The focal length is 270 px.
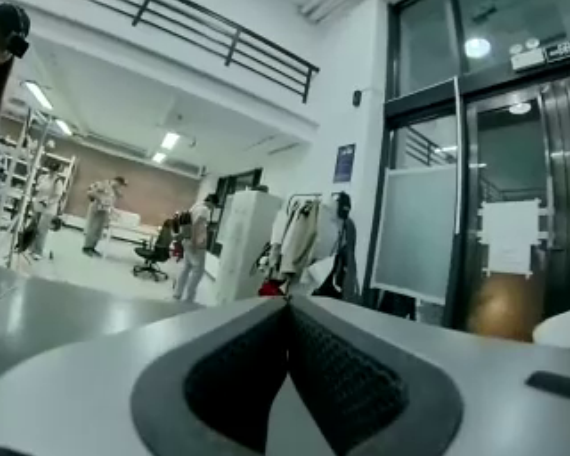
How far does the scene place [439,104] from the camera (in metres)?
2.321

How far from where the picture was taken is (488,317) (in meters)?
1.829

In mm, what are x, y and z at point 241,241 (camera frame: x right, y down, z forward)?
(-621, 199, 3883)

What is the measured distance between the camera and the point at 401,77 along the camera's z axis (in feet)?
9.664

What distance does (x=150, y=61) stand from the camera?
2408 mm

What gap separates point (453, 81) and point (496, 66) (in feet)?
1.462

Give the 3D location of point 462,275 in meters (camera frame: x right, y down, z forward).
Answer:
(1.455, 0.445, 2.053)

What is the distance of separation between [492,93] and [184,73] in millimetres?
3209

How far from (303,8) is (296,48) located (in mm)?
874

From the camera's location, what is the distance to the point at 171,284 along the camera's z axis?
474.7cm

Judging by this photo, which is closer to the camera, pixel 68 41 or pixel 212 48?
pixel 68 41

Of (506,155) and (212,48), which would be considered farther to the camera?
(212,48)

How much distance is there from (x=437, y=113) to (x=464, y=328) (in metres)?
2.057

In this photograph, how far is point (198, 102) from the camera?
2973 mm

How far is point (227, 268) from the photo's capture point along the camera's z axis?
13.507 ft

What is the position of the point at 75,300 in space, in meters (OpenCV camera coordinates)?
(-2.041, 0.805, 2.331)

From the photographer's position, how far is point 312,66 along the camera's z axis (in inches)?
144.89

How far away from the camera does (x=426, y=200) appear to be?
2451mm

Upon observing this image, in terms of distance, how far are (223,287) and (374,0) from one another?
15.714ft

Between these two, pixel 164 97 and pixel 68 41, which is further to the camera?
pixel 164 97

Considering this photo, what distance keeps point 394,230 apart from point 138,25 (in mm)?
3741
